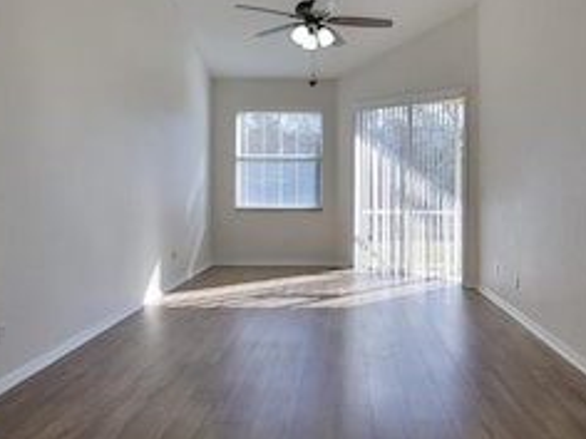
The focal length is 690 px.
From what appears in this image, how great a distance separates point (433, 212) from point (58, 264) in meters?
4.81

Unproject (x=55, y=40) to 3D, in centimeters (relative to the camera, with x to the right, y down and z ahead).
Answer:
(-146, -114, 466)

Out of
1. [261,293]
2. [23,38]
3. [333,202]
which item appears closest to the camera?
[23,38]

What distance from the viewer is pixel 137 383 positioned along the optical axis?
162 inches

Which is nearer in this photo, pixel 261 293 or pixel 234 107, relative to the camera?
pixel 261 293

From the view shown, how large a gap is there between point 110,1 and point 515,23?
133 inches

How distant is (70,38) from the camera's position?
491 cm

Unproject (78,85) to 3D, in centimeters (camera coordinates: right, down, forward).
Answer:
(-142, -92, 502)

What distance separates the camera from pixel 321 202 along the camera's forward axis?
34.5 feet

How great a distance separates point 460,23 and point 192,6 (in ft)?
9.99

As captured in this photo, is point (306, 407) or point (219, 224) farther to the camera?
point (219, 224)

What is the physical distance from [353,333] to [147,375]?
5.52ft

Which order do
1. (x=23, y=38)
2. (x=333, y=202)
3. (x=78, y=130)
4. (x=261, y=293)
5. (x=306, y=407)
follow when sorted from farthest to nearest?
(x=333, y=202) > (x=261, y=293) > (x=78, y=130) > (x=23, y=38) > (x=306, y=407)

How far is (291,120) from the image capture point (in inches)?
418

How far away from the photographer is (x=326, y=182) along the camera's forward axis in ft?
34.5

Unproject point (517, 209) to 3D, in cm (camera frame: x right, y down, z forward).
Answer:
(201, -9, 583)

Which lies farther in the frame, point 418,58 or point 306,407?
point 418,58

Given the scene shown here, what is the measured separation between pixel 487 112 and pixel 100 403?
488 cm

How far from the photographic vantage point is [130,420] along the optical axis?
3471 millimetres

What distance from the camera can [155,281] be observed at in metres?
7.28

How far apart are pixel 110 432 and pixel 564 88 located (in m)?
3.40

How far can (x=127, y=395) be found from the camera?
12.7 feet

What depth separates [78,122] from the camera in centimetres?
503
